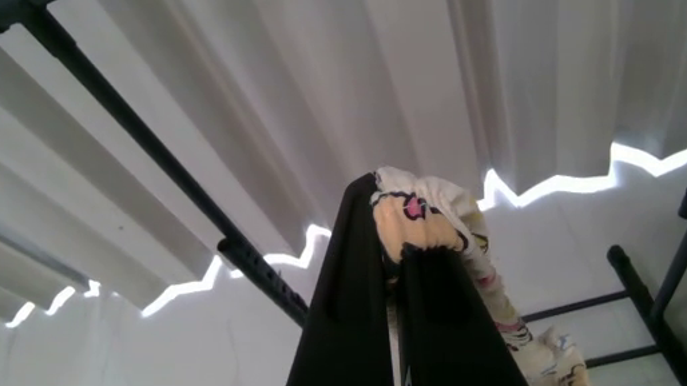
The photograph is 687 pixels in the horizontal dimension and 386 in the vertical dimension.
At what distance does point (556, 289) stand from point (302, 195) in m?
0.734

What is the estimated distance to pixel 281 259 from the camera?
4.671ft

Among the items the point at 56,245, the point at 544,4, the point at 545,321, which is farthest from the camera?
the point at 56,245

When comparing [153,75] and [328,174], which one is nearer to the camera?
[153,75]

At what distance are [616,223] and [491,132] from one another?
437mm

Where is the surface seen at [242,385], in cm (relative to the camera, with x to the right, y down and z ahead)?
(-28.6, 54.6, 121.8)

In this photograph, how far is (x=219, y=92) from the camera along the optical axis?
1000 mm

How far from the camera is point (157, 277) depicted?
4.731 feet

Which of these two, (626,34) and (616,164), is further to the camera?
(616,164)

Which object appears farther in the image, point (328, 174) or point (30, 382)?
point (30, 382)

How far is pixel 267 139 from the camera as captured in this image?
109.8 centimetres

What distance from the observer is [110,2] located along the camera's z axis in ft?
2.618

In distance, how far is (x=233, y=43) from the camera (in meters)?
0.893

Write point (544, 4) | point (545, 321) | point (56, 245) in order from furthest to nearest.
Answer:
1. point (56, 245)
2. point (545, 321)
3. point (544, 4)

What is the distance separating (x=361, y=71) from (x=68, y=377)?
136.0 cm

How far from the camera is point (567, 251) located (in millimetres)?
1184

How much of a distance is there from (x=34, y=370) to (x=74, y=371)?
7.12 inches

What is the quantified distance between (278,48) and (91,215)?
71.6cm

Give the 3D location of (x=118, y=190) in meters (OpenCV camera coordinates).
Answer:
(-0.600, -0.007, 1.154)

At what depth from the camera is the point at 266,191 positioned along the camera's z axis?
1238mm

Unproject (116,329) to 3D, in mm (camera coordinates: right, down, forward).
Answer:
(-767, 463, 1456)

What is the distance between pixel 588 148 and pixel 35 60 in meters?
1.332

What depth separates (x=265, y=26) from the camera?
86.8cm
